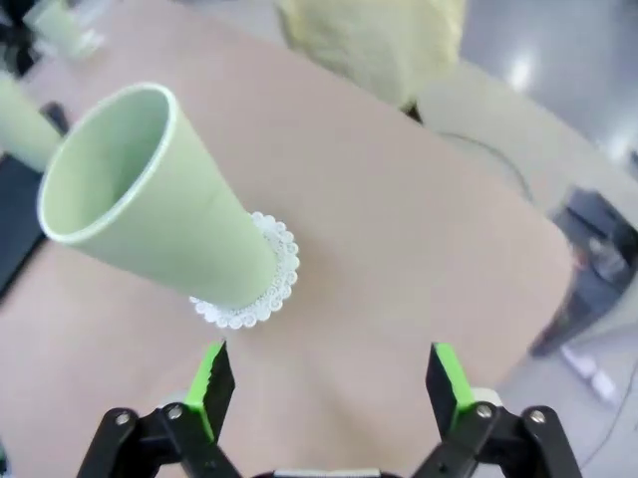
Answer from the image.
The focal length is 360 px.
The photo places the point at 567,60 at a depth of 136 cm.
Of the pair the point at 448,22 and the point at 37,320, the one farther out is the point at 448,22.
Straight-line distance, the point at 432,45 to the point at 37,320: 73 cm.
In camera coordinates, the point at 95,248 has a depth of 13 cm.
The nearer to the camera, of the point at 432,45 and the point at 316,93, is the point at 316,93.
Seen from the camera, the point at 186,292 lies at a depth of 22 cm.
